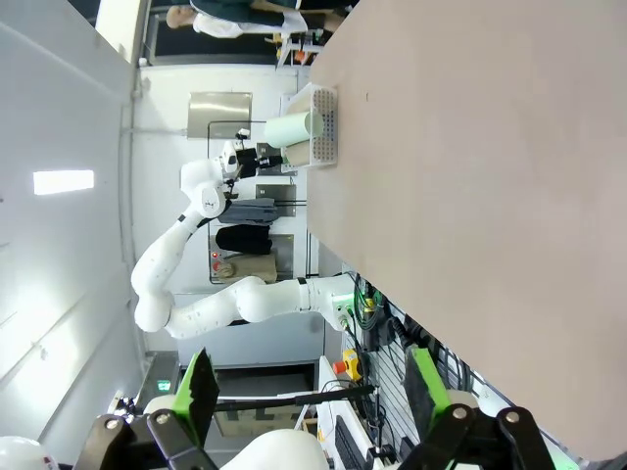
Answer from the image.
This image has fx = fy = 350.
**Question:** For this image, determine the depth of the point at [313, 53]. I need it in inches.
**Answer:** 117.6

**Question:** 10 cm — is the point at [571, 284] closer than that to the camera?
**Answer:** no

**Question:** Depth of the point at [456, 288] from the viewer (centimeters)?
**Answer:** 39.2

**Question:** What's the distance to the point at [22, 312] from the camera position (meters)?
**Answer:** 1.529

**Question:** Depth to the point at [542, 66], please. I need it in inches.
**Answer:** 9.2

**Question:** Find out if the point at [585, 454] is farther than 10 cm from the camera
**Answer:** yes

